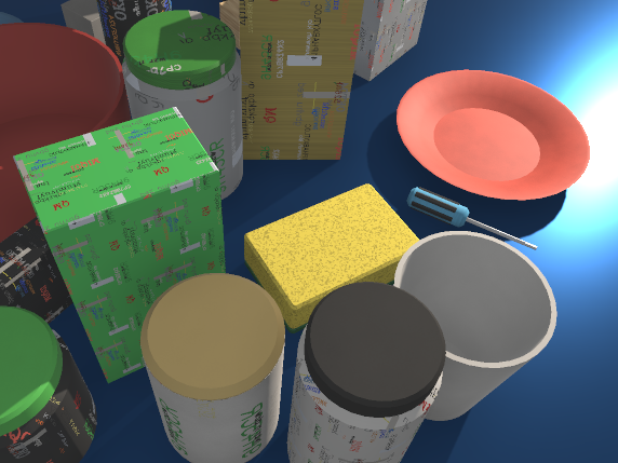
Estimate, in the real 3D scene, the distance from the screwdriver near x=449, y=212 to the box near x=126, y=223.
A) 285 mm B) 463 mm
A) 285 mm

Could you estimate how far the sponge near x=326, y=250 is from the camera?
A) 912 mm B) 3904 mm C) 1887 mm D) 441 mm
D) 441 mm

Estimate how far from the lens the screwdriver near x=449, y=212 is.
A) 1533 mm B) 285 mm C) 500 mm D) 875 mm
C) 500 mm

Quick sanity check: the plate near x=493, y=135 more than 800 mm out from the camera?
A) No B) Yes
A) No

